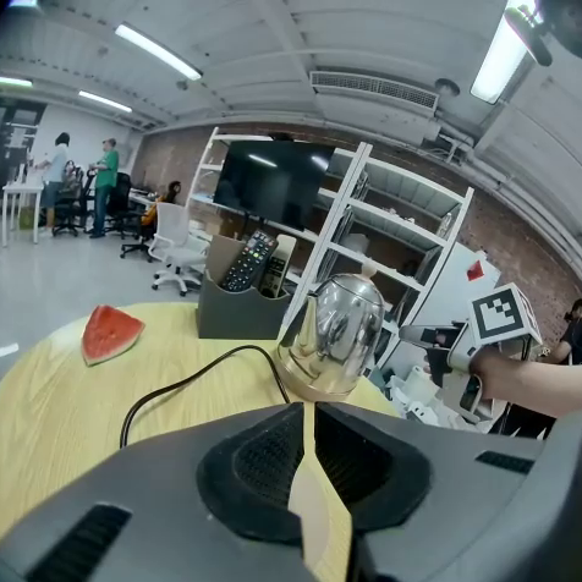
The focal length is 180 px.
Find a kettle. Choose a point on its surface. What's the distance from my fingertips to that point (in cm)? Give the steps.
Where the fingertips would meet: at (320, 395), depth ≈ 11.0 cm
Kettle: at (324, 351), depth ≈ 25.2 cm
Ahead = object depth − fingertip depth = 25.2 − 11.0 = 14.2 cm
Right of the fingertips ≈ 1.6 cm
Down from the fingertips ≈ 0.3 cm
Total distance = √(ahead² + right² + down²) = √(14.2² + 1.6² + 0.3²) = 14.3 cm
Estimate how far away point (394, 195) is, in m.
1.797
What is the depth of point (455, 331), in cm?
21.0
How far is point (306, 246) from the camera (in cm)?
226.8
